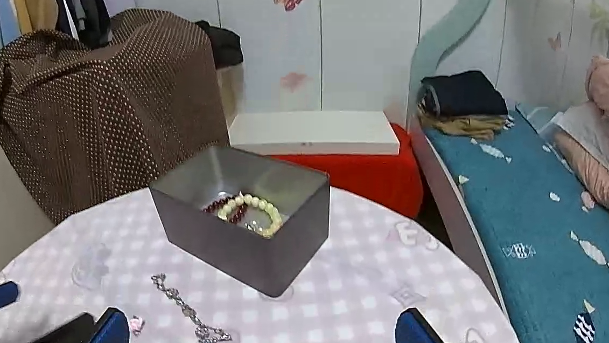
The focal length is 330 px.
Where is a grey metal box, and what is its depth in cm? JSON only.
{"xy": [263, 265], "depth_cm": 24.9}
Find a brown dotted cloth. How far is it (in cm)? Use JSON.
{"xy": [87, 125], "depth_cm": 65.6}
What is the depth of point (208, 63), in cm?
91.4
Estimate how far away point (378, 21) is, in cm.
106.4
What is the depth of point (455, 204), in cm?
82.7
